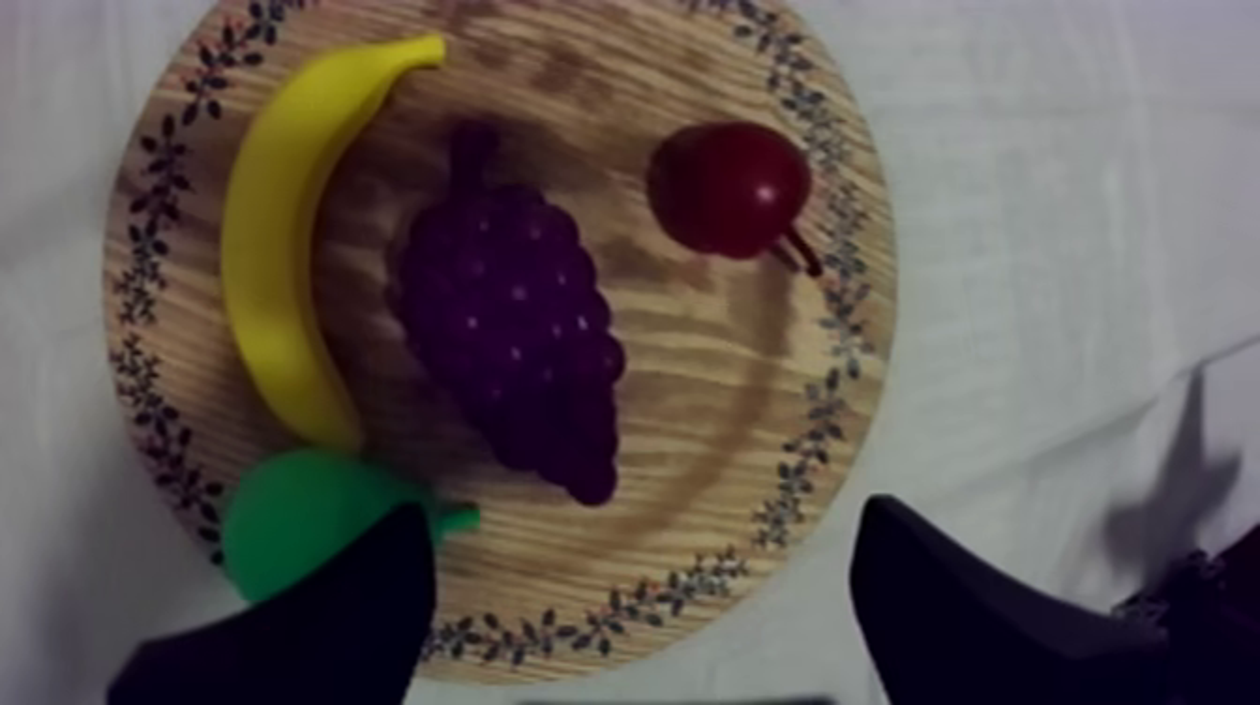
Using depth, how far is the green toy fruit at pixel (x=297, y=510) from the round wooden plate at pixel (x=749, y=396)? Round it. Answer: 7 in
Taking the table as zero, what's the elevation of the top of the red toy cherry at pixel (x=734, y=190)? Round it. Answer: 2 in
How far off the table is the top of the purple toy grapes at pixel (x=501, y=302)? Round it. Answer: 2 in
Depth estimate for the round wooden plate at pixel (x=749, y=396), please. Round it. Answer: 12 in
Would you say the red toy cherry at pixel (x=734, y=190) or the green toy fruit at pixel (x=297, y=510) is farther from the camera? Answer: The red toy cherry
